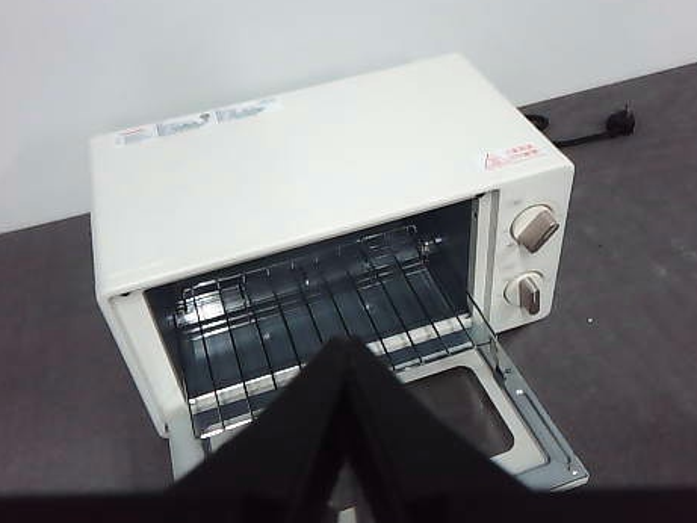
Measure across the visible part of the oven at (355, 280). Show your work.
Physical size ≈ 37.3 cm
Edge pixels: (96, 293), (557, 270)
Apparent size = sqrt((557 - 96)^2 + (293 - 270)^2) = 462 px
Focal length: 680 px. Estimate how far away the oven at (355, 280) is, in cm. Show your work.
Distance from the camera = focal length * physical size / apparent size = 680 * 37.3 / 462 = 54.9 cm
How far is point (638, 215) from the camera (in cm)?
77.2
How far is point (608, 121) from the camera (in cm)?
90.5
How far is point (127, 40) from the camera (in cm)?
75.3
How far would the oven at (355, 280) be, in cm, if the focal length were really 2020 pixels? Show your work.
Distance from the camera = focal length * physical size / apparent size = 2020 * 37.3 / 462 = 163.1 cm
